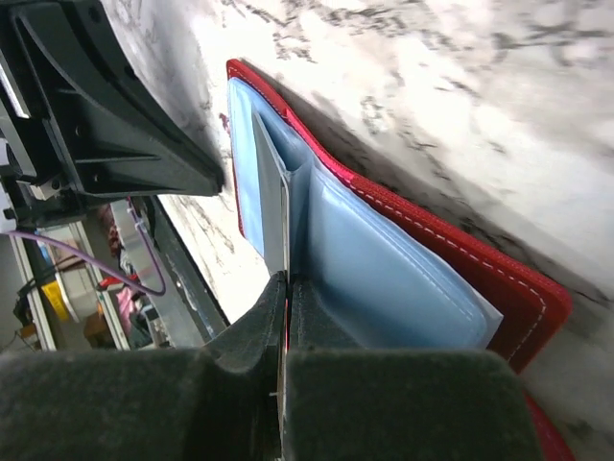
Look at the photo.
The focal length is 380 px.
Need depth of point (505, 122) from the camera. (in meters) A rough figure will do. It's about 0.08 meters away.
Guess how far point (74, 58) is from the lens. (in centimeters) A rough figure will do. Somewhere near 19 centimeters.
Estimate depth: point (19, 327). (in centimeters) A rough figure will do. Estimated at 212 centimeters.
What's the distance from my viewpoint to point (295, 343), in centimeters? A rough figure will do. It's roughly 8 centimeters from the lens.
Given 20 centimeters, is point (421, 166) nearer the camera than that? Yes
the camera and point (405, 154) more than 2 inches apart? Yes
